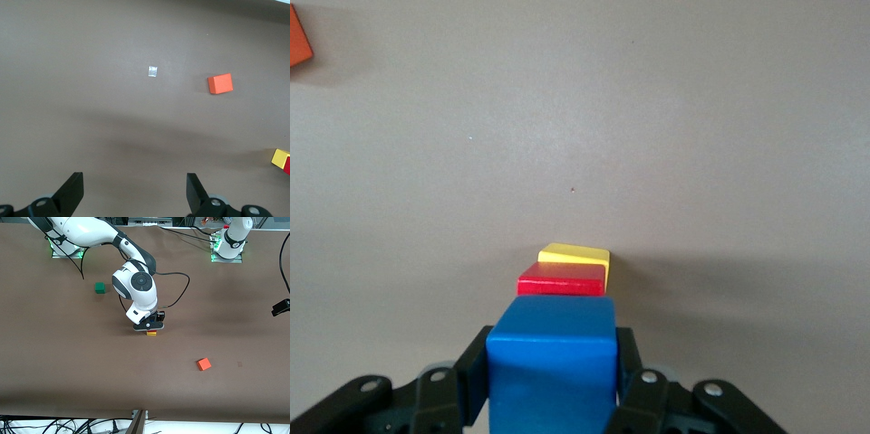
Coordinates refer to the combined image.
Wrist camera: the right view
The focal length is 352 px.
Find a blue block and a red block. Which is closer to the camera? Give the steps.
Blue block: pixel (552, 360), depth ≈ 13.1 cm
Red block: pixel (561, 280), depth ≈ 19.5 cm
Comparison: 13.1 < 19.5
Answer: blue block
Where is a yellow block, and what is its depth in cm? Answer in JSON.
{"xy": [575, 253], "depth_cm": 26.0}
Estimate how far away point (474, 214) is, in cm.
29.7
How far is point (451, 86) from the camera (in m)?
0.291
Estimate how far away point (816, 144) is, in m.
0.269
